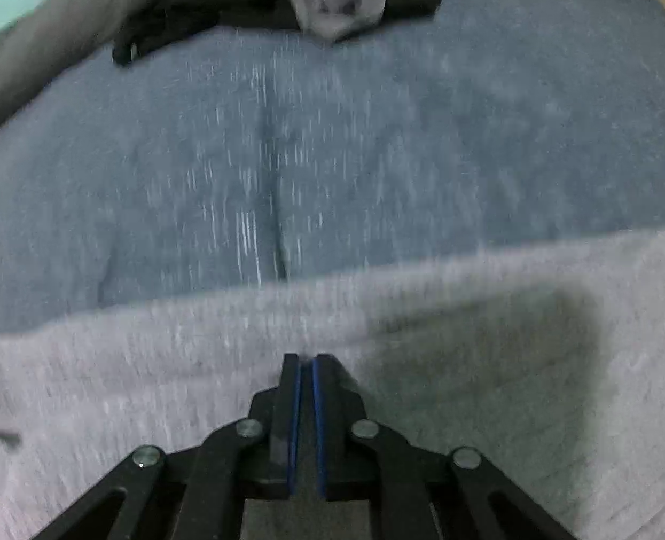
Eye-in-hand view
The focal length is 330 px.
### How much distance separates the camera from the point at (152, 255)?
Estimated at 16 centimeters.

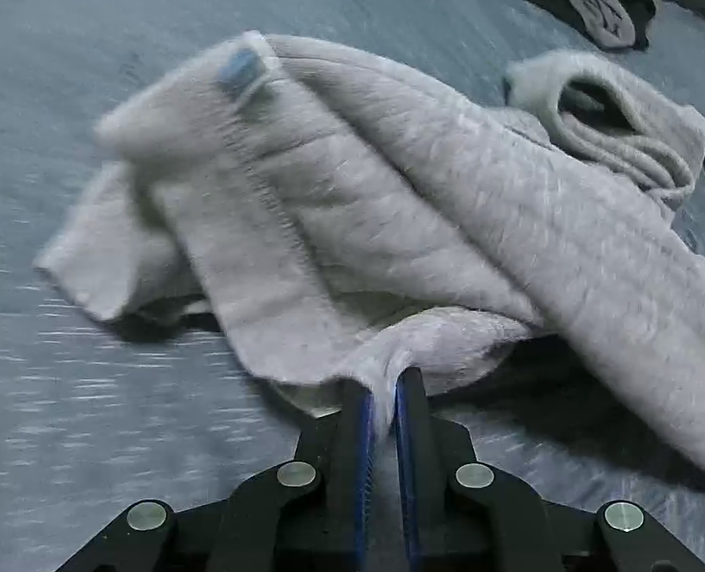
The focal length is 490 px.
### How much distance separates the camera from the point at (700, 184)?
Estimated at 38 centimeters.

